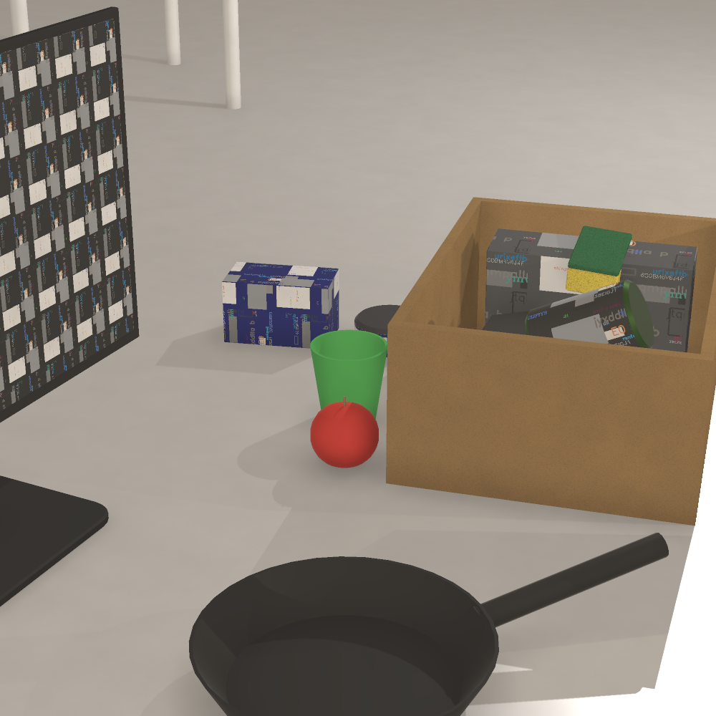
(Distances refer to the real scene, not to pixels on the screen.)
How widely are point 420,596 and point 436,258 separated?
0.45m

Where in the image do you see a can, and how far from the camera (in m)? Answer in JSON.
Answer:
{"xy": [596, 317], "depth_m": 1.451}

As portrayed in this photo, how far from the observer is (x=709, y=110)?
109.36 inches

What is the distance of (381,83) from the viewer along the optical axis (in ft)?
9.72

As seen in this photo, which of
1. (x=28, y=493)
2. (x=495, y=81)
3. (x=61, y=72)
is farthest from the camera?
(x=495, y=81)

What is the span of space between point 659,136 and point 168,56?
105.8 cm

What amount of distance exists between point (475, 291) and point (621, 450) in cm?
43.0

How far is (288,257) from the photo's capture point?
206.5cm

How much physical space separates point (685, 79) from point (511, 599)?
2.00 m

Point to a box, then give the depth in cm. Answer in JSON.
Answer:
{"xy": [279, 303], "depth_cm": 176.6}

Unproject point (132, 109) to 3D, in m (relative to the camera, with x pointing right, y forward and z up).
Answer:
(-0.418, 2.780, 0.460)

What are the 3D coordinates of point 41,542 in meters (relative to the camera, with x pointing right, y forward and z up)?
(-0.287, 1.361, -0.167)

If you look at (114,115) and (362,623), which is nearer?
(362,623)

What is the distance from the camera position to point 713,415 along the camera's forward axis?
162.2 centimetres

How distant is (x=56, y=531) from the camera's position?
4.523ft

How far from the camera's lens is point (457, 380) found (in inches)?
55.78

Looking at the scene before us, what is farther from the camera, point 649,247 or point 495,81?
point 495,81

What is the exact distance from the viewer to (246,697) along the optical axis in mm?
1164

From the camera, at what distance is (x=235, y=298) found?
1773 mm
